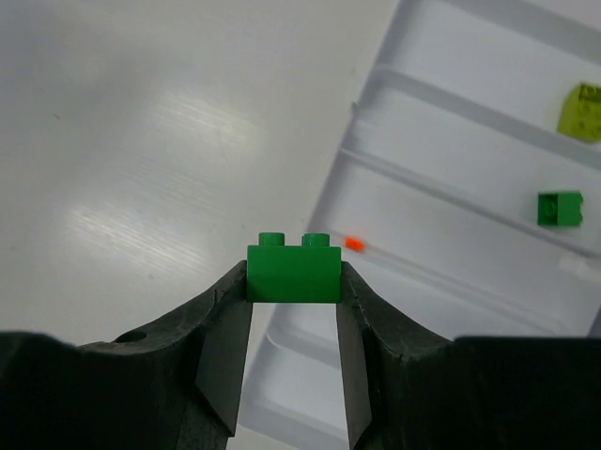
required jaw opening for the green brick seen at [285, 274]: 2 cm.
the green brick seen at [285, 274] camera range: 13 cm.
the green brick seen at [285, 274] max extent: 3 cm.
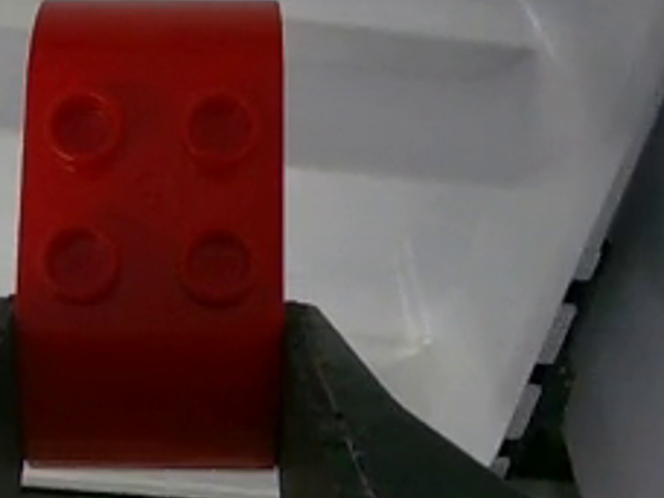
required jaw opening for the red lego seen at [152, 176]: 3 cm.
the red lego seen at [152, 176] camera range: 14 cm.
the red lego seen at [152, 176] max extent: 6 cm.
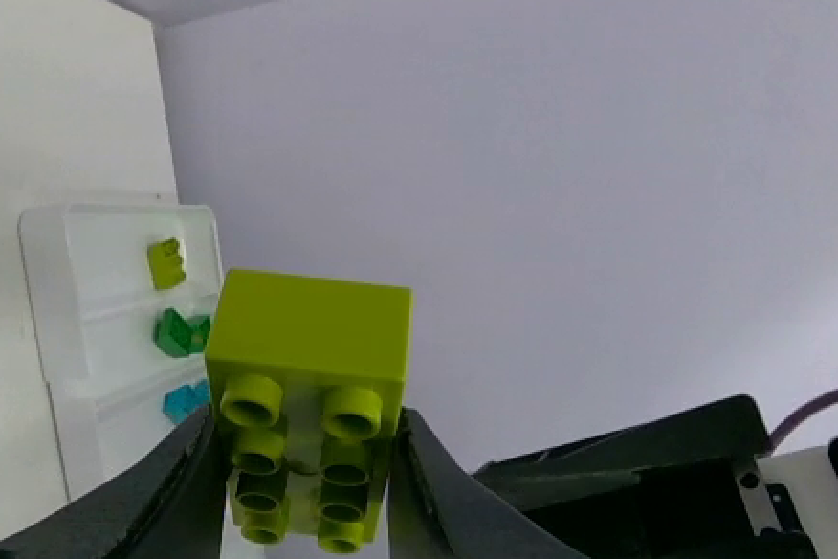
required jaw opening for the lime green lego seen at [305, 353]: 3 cm.
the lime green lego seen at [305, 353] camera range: 12 cm.
